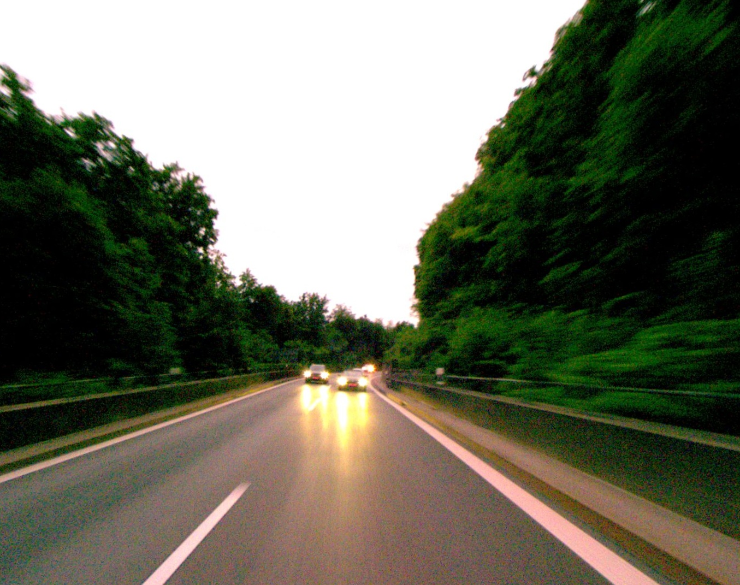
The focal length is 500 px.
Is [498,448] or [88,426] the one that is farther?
[88,426]

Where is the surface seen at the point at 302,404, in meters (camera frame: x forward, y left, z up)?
(20.79, 2.94, -4.80)

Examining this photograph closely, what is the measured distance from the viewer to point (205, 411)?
17160mm

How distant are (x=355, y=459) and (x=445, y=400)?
7279mm

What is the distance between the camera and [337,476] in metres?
7.23

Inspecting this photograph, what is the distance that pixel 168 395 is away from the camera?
15595 mm

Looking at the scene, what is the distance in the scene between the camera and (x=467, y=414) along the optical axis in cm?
1223

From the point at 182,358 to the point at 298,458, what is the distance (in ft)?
106

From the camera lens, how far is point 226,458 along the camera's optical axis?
28.6ft

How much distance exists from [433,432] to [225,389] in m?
13.8

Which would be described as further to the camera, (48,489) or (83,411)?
(83,411)

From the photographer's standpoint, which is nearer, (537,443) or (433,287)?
(537,443)

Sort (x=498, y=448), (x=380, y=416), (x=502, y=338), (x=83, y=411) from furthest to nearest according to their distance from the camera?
(x=502, y=338), (x=380, y=416), (x=83, y=411), (x=498, y=448)

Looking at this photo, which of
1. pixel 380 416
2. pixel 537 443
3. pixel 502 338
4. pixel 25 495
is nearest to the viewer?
pixel 25 495

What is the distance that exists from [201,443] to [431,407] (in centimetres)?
943

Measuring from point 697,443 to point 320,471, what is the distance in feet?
24.0

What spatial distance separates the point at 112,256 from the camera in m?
32.5

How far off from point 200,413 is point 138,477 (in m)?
9.38

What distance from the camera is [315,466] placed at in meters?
7.99

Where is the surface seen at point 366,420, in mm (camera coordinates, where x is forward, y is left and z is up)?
(14693, 131, -3889)

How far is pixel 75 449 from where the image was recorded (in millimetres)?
9084

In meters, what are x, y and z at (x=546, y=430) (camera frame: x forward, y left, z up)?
(7.33, -2.65, -2.08)

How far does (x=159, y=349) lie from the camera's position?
31685mm
